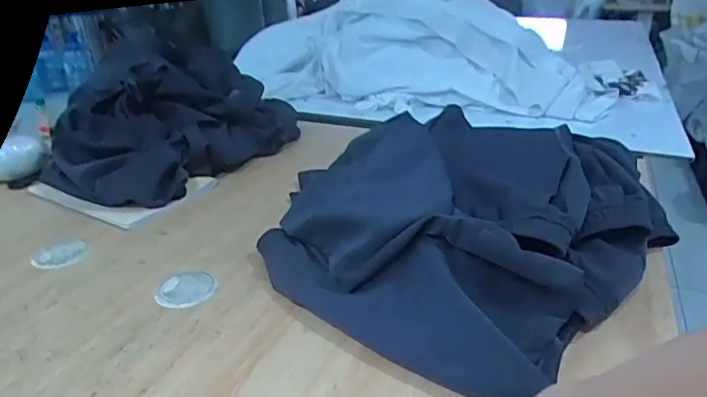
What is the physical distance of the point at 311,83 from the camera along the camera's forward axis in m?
1.280

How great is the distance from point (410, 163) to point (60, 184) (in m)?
0.552

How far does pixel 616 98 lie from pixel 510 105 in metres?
0.251

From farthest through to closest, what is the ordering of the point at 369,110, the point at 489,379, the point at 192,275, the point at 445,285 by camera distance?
the point at 369,110
the point at 192,275
the point at 445,285
the point at 489,379

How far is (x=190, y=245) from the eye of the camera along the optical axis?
0.669 m

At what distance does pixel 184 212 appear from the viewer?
29.10 inches

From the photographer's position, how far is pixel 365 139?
0.715 metres

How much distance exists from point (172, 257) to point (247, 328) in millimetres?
181

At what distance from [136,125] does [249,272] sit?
0.346m

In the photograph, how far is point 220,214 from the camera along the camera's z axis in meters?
0.730

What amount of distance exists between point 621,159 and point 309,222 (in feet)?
1.281

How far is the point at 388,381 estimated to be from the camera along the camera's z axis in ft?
1.477

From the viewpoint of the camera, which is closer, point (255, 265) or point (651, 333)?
point (651, 333)

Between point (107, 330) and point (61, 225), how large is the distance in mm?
281

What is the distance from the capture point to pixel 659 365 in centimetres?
24.4

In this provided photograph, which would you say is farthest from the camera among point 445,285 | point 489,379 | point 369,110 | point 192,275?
point 369,110

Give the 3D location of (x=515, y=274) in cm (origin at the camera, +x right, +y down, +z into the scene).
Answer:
(15.1, 7.0, 47.9)

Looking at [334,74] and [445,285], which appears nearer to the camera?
[445,285]

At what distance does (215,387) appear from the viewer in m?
0.449

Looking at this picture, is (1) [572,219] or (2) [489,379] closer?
(2) [489,379]

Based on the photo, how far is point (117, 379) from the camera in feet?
1.498

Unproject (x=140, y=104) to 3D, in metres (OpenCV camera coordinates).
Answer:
(-0.343, -0.151, 0.828)

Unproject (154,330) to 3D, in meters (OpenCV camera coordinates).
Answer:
(-0.201, 0.134, 0.518)
